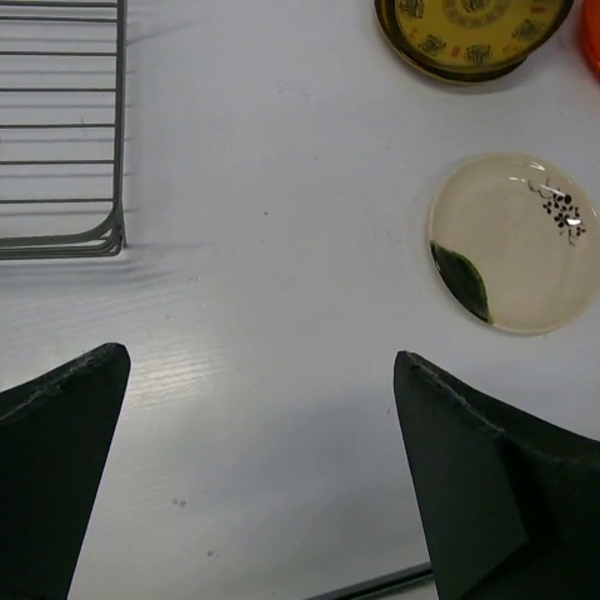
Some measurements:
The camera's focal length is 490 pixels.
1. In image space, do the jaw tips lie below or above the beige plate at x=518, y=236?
Below
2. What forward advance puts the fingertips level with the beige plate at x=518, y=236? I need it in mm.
About 222 mm
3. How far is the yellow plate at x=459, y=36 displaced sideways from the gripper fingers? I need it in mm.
Right by 160 mm
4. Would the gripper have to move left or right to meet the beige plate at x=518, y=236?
Right
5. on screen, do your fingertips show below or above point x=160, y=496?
Above
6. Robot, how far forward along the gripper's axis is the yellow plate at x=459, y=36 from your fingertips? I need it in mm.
About 366 mm
